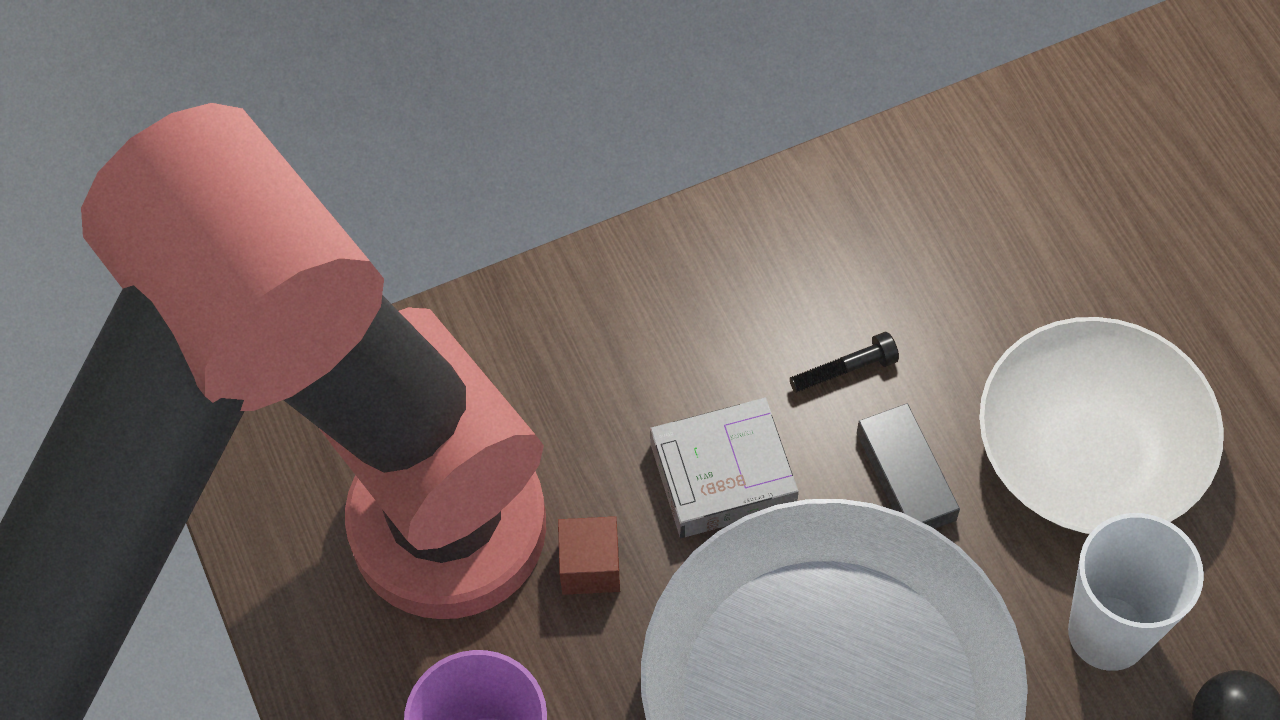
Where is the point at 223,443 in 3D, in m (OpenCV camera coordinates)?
(-0.197, 0.039, 1.008)

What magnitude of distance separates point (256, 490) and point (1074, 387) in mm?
560

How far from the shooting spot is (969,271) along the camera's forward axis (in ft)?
4.942

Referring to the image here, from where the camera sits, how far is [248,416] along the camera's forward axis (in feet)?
4.801

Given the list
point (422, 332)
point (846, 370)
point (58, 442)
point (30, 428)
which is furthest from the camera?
point (30, 428)

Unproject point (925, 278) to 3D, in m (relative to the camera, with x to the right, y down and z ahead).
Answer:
(0.201, -0.058, 1.504)

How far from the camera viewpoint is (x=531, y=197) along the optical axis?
261.8 cm

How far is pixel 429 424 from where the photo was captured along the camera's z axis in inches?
47.05

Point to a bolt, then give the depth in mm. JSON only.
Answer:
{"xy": [849, 362], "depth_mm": 1456}

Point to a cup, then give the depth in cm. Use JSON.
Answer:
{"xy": [1132, 587], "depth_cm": 137.0}

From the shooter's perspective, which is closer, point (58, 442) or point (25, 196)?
point (58, 442)

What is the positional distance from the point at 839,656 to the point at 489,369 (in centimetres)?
31.4

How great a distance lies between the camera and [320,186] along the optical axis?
263.1 cm

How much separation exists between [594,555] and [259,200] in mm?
470

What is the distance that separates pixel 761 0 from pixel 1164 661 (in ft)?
5.038

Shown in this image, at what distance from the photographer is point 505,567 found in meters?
1.372

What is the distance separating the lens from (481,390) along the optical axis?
125.5 cm

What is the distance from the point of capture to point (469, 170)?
8.654 feet

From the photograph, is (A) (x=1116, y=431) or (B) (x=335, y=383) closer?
(B) (x=335, y=383)
